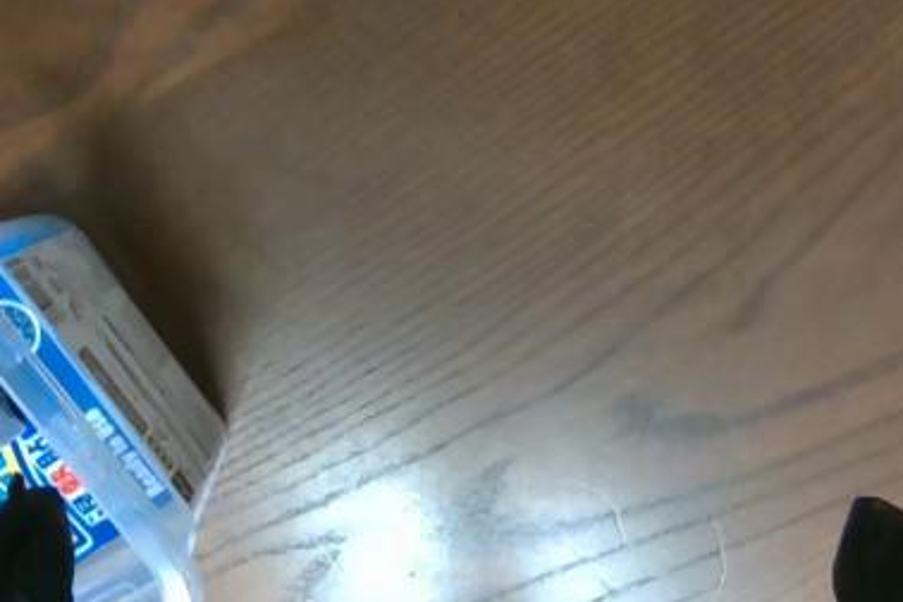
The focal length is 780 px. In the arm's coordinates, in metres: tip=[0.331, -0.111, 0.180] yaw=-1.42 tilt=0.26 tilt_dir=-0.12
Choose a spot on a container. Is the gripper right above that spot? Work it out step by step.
Container: pixel (120, 440)
Going straight down, the gripper lands at: (417, 272)
Offset right in the picture ≈ -0.085 m
Offset up in the picture ≈ -0.036 m
Picture right, in the arm's axes = (cos(yaw), sin(yaw)) = (cos(-1.42), sin(-1.42)) = (0.150, -0.989)
Picture up, in the arm's axes = (-sin(yaw), cos(yaw)) = (0.989, 0.150)
Move = offset right × picture right + offset up × picture up = -0.085 × (0.150, -0.989) + (-0.036) × (0.989, 0.150) = (-0.048, 0.079) m
Target = tip + move = (0.331, -0.111) + (-0.048, 0.079) = (0.283, -0.032) m
Distance to move = √((-0.048)² + 0.079²) = 0.092 m
Lined up (within 0.02 m)? 0.092 ≥ 0.02, so no
